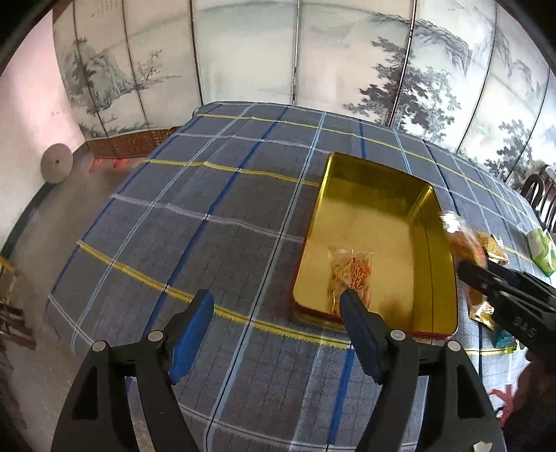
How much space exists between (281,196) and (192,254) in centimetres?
14.7

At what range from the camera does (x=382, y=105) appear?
2.562 feet

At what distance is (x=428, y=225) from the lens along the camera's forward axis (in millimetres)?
261

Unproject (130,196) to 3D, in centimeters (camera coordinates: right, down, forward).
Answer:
(-25.5, -6.9, 30.4)

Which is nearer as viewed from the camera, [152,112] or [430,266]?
[430,266]

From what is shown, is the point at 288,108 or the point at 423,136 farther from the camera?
the point at 423,136

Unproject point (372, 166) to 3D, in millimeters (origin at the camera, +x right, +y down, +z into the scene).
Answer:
(144, -105, 287)

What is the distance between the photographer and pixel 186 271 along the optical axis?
22.9cm

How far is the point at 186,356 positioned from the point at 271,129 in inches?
18.25

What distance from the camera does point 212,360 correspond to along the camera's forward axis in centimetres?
17.2

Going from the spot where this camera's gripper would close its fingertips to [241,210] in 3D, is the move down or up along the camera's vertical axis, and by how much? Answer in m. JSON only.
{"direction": "up", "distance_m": 0.070}

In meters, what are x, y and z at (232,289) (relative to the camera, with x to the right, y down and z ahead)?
(-0.047, 0.055, 0.218)

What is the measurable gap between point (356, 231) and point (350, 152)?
20.2 cm

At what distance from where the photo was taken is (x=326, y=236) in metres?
0.265

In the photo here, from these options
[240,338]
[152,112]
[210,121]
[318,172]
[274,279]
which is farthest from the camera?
[152,112]

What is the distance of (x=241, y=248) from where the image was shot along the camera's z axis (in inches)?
9.80

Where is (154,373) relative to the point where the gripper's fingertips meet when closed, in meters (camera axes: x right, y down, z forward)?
(-0.039, 0.009, -0.081)

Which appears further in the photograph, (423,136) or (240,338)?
(423,136)

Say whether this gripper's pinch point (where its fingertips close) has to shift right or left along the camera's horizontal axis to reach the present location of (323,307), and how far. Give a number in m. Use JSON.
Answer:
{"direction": "right", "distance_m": 0.048}

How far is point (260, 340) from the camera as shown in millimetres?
187

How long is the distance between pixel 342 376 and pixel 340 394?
0.018 m

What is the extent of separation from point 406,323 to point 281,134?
41.3 centimetres

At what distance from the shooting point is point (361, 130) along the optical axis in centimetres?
46.1

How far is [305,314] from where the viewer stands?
17.2cm

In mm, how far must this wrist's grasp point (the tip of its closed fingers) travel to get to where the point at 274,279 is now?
97

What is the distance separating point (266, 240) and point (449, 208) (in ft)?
1.147

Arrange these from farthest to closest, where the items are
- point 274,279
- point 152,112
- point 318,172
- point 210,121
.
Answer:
point 152,112 → point 210,121 → point 318,172 → point 274,279
